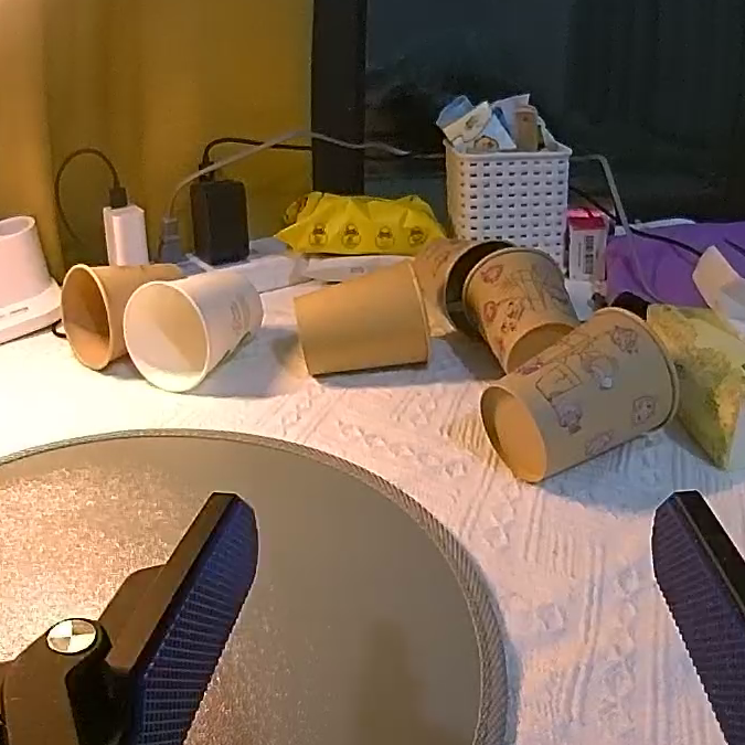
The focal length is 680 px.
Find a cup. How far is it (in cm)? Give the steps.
Pixel: (602, 386)
Edge pixels: (545, 349), (612, 447)
Size in pixels = sqrt((612 - 545)**2 + (447 - 349)**2) = 119 px
Physical size ~ 6.1 cm
Distance from the camera = focal length * physical size / size in pixels = 680 * 6.1 / 119 = 34.9 cm
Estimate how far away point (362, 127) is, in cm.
66.2
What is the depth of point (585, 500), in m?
0.328
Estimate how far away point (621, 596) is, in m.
0.268
